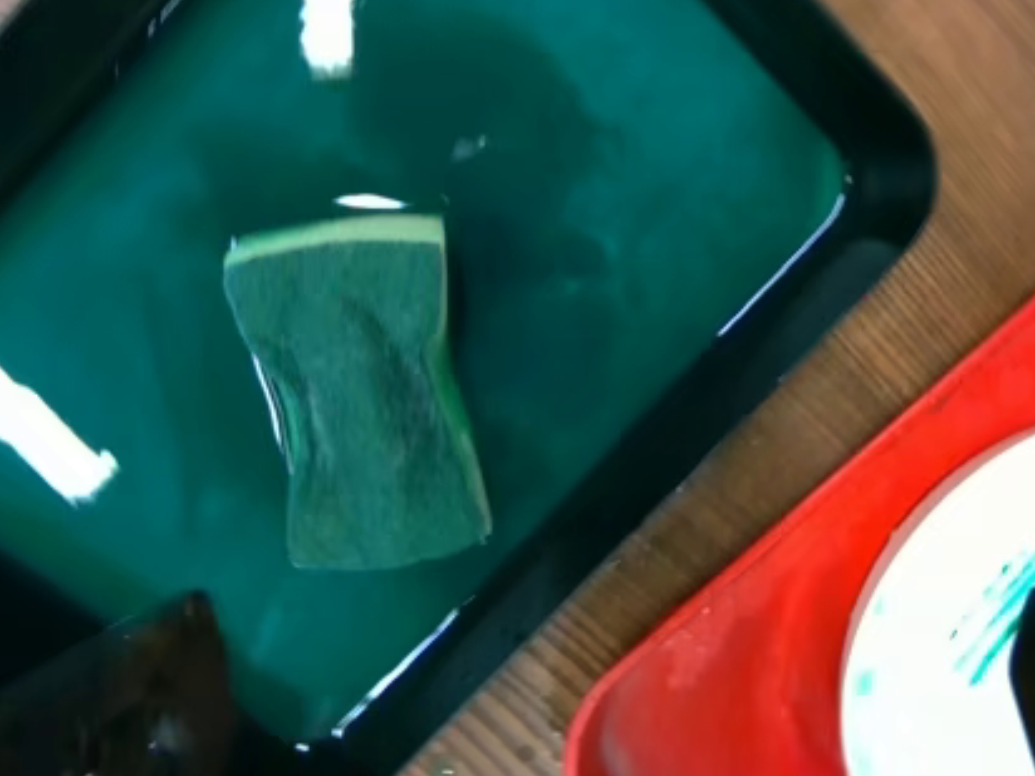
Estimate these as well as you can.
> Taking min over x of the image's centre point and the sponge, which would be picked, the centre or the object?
the object
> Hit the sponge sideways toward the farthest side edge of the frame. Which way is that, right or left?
right
